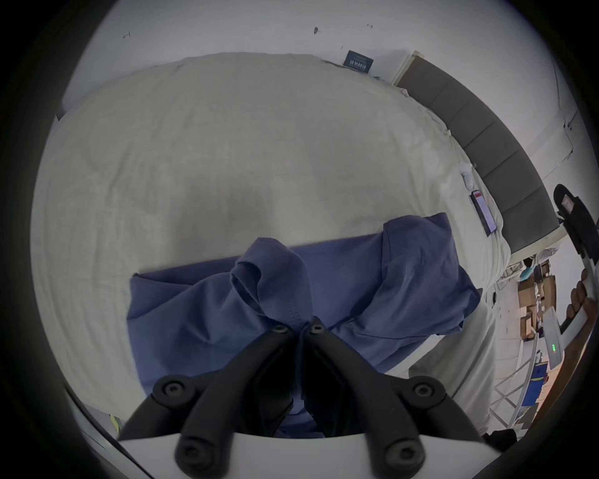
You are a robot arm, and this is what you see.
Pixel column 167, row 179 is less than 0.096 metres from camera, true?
nope
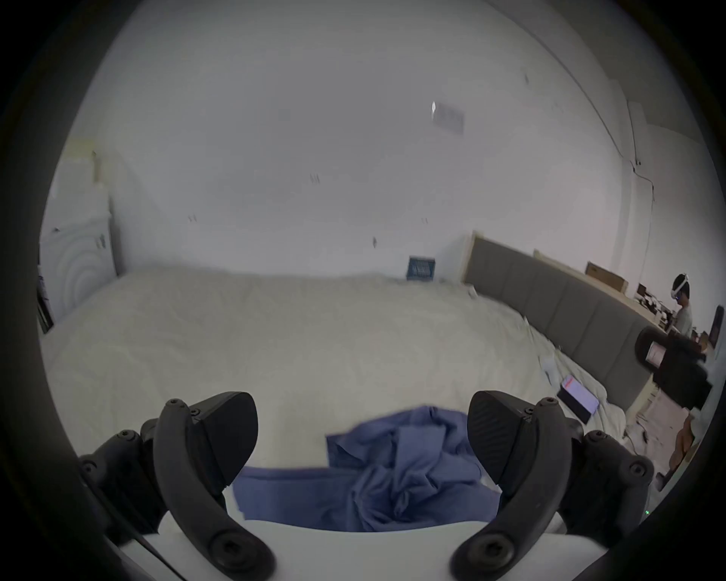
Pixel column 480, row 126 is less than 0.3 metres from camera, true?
nope
